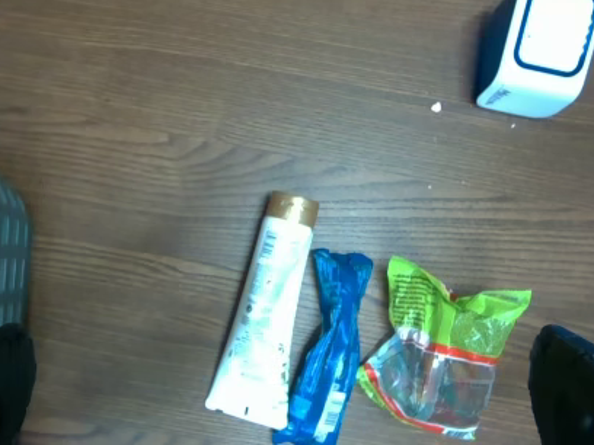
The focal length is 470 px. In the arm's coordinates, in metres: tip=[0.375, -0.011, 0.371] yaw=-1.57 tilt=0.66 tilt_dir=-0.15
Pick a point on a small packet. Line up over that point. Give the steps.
Small packet: pixel (425, 377)
Where the gripper would land: (228, 291)
Error right in the image ≈ 0.176 m
Error up in the image ≈ -0.073 m
Image right, in the arm's axes = (cos(yaw), sin(yaw)) = (cos(-1.57), sin(-1.57)) = (0.001, -1.000)
Image up, in the arm's axes = (-sin(yaw), cos(yaw)) = (1.000, 0.001)
Move = error right * image right + error up * image up = 0.176 * (0.001, -1.000) + (-0.073) * (1.000, 0.001) = (-0.073, -0.176) m
New position = tip + move = (0.375, -0.011) + (-0.073, -0.176) = (0.302, -0.187) m
Length of the move = sqrt((-0.073)^2 + (-0.176)^2) = 0.191 m
Lined up before moving (within 0.02 m)? 0.191 >= 0.02, so no
